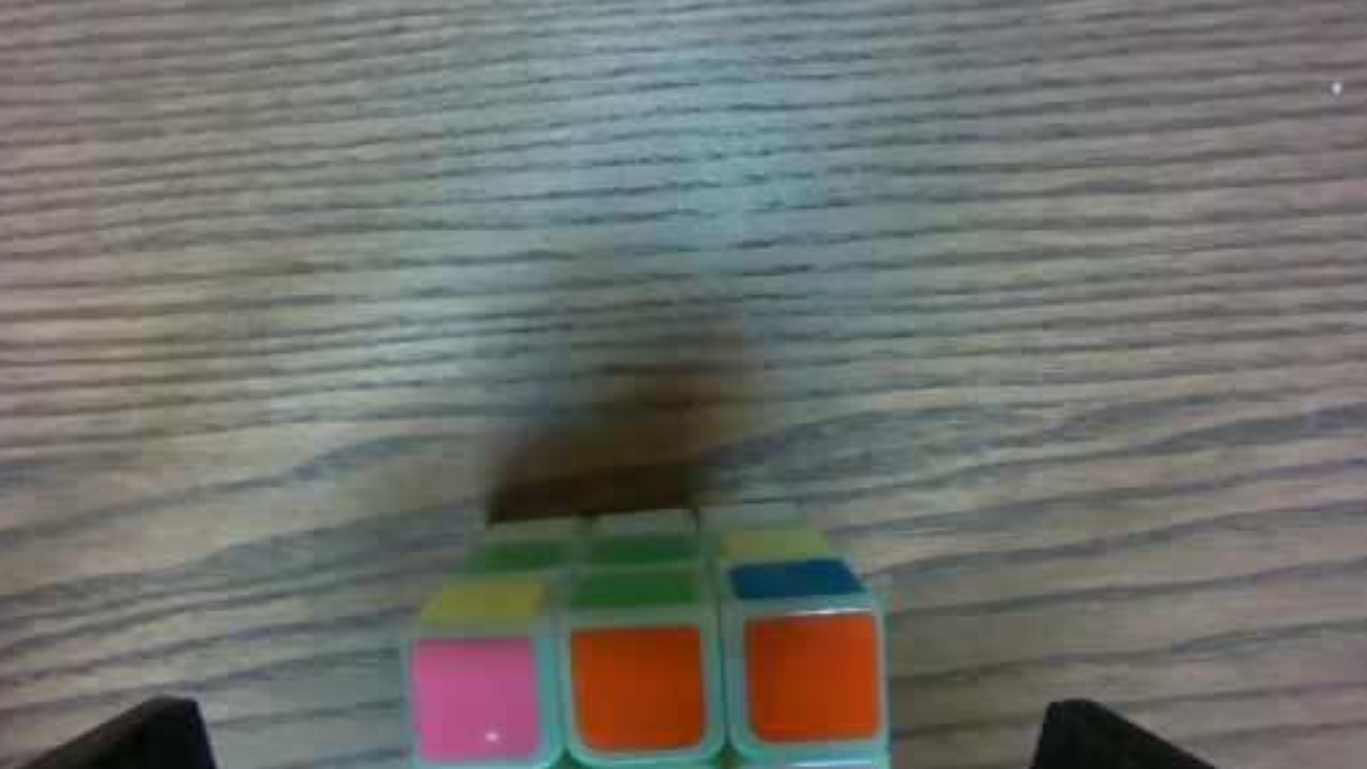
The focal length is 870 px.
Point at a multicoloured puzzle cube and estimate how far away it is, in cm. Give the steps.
Location: (647, 660)
Endpoints: (411, 726), (885, 704)
Size in pixels = sqrt((885 - 411)^2 + (726 - 704)^2) = 475 px
Actual size: about 5.4 cm
Depth = focal length * actual size / size in pixels = 870 * 5.4 / 475 = 9.9 cm
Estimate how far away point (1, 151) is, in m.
0.153
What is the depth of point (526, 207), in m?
0.149
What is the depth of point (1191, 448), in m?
0.148
